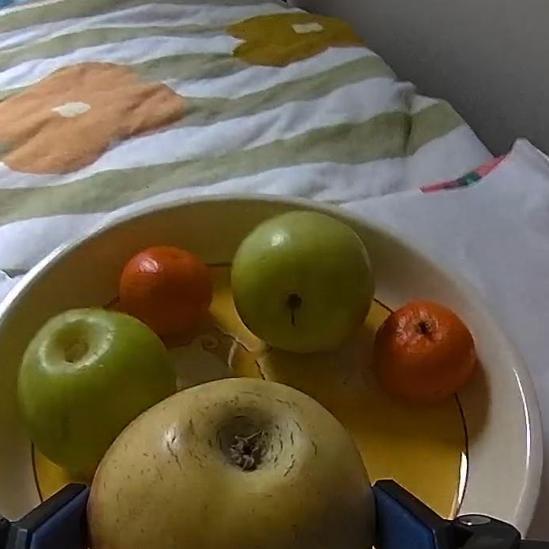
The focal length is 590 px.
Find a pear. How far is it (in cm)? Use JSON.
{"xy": [232, 506], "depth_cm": 11.1}
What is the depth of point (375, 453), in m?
0.208
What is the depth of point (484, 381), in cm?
20.7
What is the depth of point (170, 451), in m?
0.118
